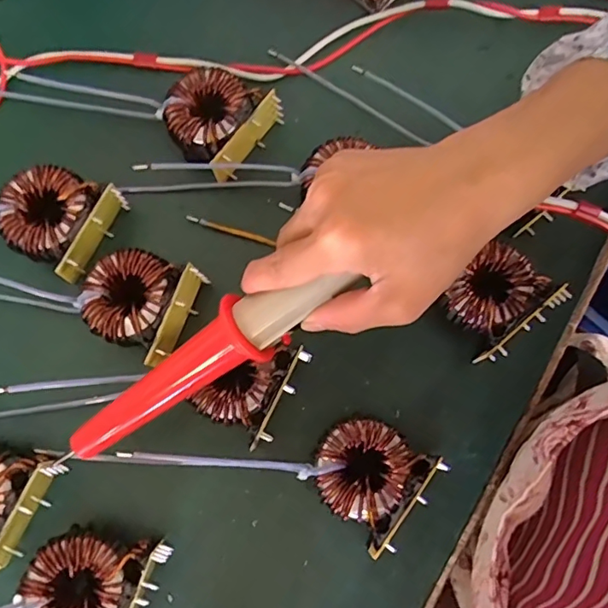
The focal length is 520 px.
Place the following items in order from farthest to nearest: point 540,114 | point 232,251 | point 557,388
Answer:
point 557,388 > point 232,251 > point 540,114

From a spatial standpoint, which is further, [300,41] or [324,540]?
[300,41]

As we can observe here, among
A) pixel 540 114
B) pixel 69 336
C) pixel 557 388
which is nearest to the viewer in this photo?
pixel 540 114

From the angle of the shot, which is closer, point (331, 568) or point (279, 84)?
point (331, 568)

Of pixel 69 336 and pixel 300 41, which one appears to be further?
pixel 300 41

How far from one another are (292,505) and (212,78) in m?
0.32

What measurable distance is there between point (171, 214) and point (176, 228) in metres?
0.01

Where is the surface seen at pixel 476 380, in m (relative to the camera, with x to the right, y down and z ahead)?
(0.130, 0.058, 0.391)

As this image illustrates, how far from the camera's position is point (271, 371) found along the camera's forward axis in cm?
35.5

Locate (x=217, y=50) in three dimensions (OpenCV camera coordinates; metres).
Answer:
(-0.084, -0.247, 0.513)

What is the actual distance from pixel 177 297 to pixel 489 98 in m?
0.32

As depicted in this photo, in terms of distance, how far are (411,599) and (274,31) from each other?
0.49 metres

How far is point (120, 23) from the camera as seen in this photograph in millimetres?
507

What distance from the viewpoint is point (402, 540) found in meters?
0.36

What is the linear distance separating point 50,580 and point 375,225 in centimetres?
29.2

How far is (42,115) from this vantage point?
44.6 cm

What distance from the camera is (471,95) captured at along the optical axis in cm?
46.1

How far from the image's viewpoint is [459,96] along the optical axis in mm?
464

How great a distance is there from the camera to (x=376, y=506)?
13.20 inches

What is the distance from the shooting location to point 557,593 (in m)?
0.24

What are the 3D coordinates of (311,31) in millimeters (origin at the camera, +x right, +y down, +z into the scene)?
(7, -250, 483)

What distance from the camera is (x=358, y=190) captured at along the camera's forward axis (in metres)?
0.23

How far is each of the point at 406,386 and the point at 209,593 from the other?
19.9 cm
